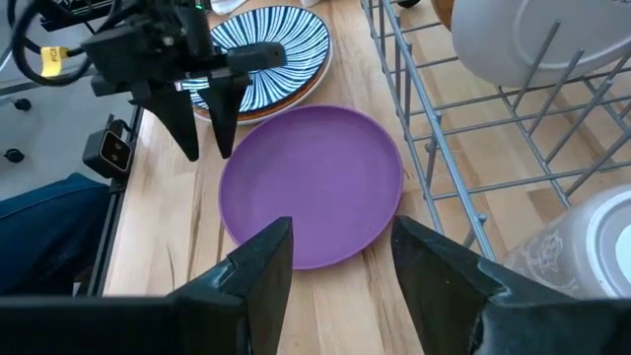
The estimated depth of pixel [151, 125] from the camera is 46.4 centimetres.
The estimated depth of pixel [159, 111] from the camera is 29.5 centimetres.
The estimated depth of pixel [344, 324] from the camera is 27.7 centimetres.
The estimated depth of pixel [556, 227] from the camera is 16.7 centimetres.
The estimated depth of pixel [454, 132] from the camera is 35.2 centimetres.
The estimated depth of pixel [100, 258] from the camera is 36.3 centimetres.
